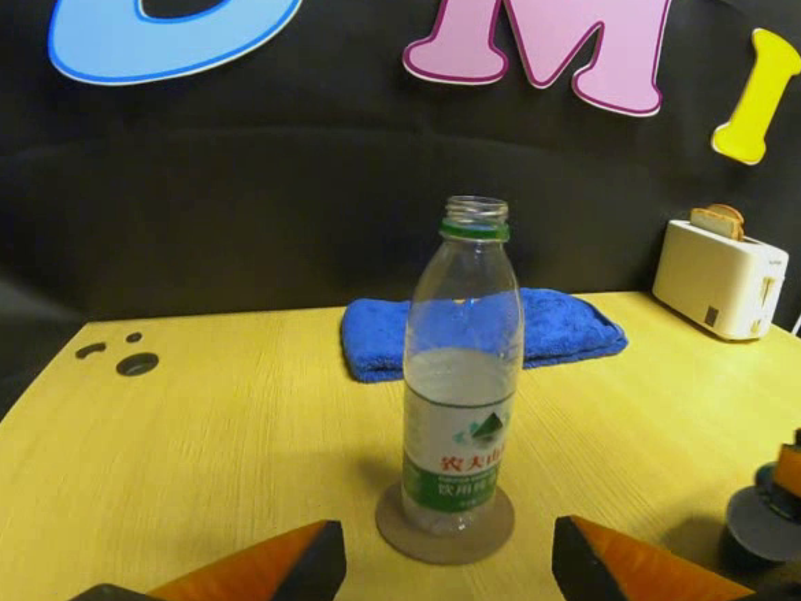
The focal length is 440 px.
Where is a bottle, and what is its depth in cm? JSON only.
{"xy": [467, 315], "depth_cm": 20.3}
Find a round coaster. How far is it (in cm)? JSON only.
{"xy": [460, 548], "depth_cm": 25.7}
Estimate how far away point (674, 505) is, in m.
0.297
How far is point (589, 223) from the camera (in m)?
0.605
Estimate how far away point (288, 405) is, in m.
0.380
